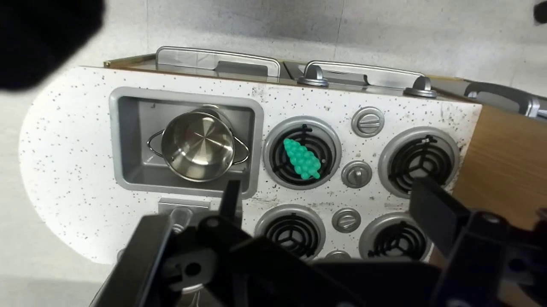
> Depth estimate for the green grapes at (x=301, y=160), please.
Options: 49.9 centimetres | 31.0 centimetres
49.9 centimetres
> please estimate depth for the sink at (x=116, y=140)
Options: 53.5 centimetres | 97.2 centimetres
53.5 centimetres
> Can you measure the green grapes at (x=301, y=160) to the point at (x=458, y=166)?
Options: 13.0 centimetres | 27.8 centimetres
27.8 centimetres
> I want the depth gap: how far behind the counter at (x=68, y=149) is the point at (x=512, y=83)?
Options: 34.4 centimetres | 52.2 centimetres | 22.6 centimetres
52.2 centimetres
